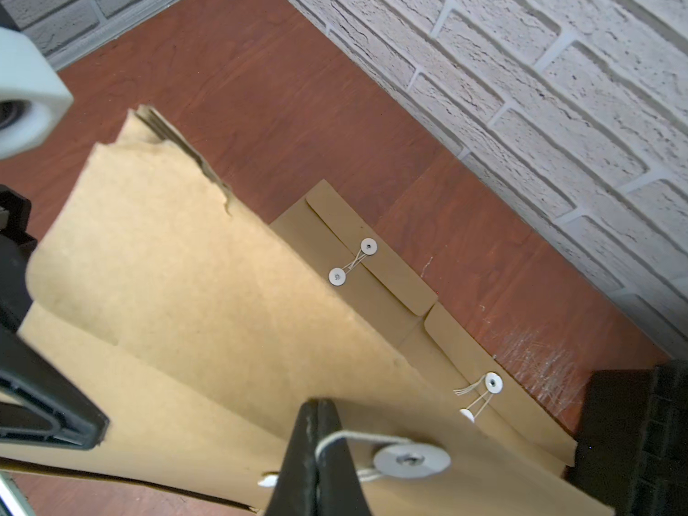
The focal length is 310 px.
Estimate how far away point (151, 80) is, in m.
0.48
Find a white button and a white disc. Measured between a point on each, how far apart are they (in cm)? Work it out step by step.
White button: pixel (368, 244), depth ≈ 44.7 cm
White disc: pixel (402, 460), depth ≈ 10.0 cm
Gap in the image plane ≈ 8.1 cm
Depth gap = 44.7 − 10.0 = 34.7 cm
Total distance = √(gap in the image plane² + depth gap²) = √(8.1² + 34.7²) = 35.6 cm
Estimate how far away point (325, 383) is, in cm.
8.8
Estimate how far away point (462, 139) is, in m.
0.48
